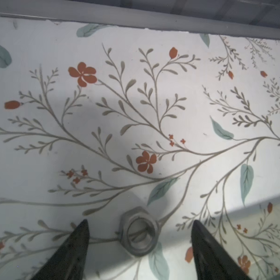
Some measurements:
From the camera, how far is the silver hex nut at [140, 234] (m)? Reply in plain English.
The silver hex nut at [140, 234] sits about 0.106 metres away.
I'm curious how wide the silver hex nut at [140, 234] is. Report lengths in m. Reply in plain English.
I'd estimate 0.026 metres.
